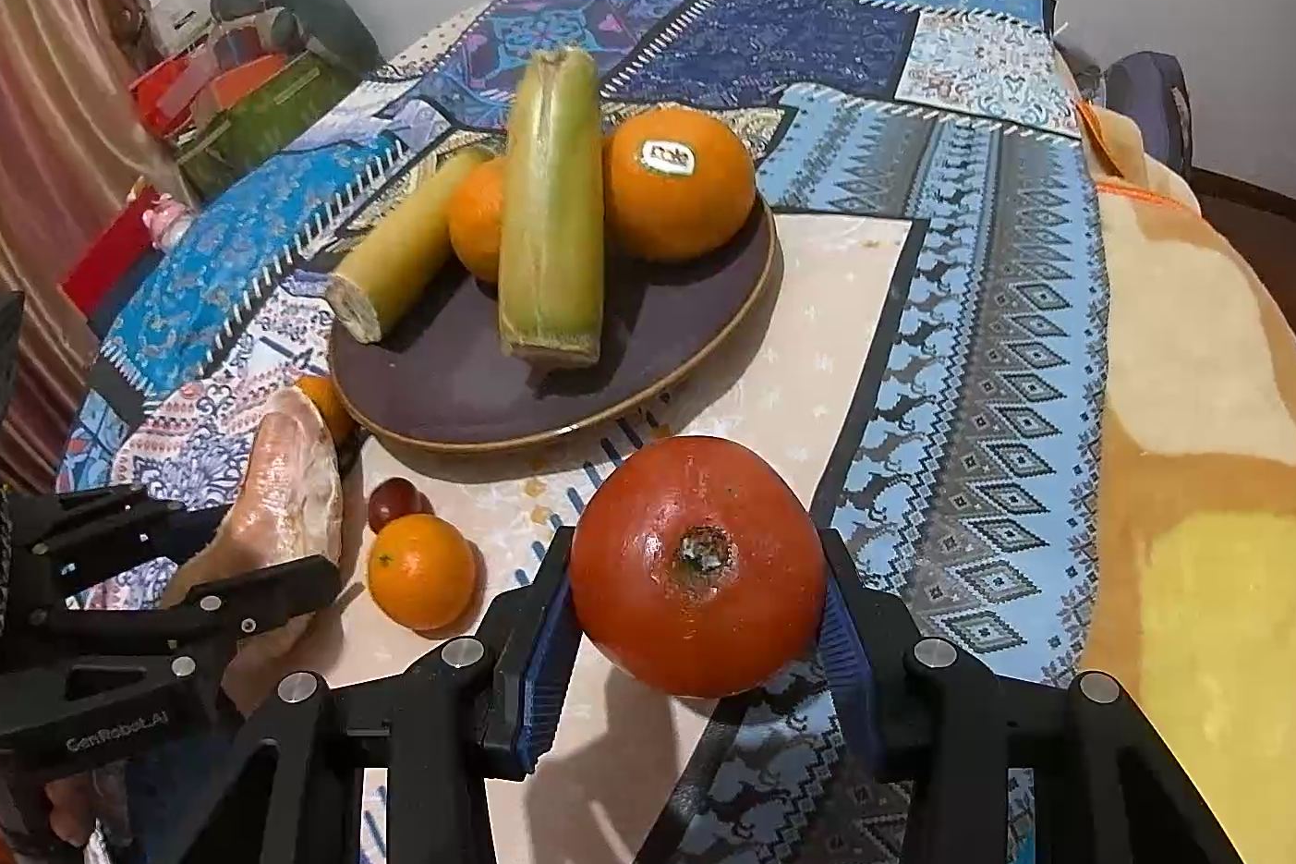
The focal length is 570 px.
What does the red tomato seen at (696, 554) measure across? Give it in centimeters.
approximately 4.3cm
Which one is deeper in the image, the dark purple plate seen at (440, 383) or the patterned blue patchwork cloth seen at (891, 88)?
the patterned blue patchwork cloth
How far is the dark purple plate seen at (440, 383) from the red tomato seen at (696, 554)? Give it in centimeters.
approximately 15.4cm
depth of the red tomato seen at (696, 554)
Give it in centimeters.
approximately 8.8cm
